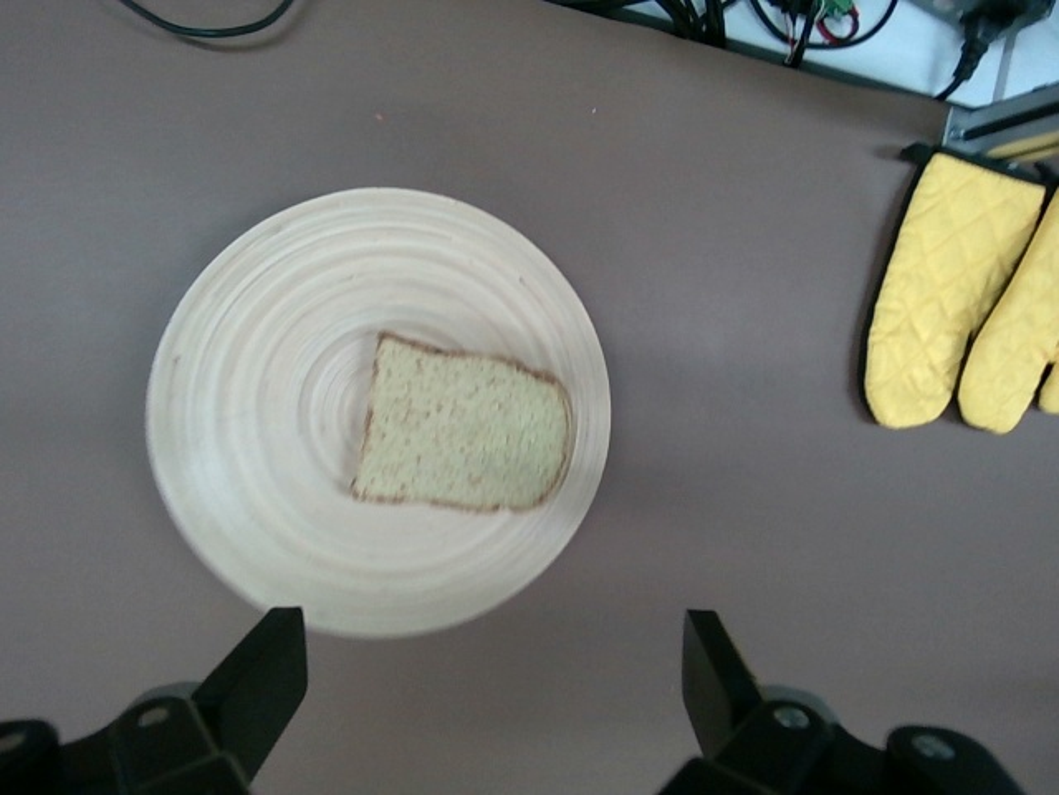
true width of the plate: 12.4 in
